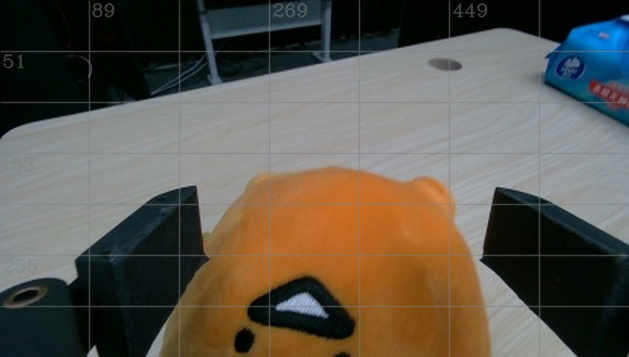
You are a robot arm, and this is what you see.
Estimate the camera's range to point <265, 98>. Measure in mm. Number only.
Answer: 398
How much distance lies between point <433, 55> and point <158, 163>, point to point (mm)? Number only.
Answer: 434
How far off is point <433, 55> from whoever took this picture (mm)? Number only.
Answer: 509
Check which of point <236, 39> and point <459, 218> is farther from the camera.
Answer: point <236, 39>
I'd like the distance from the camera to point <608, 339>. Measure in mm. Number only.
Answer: 65
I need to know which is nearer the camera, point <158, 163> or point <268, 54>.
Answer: point <158, 163>
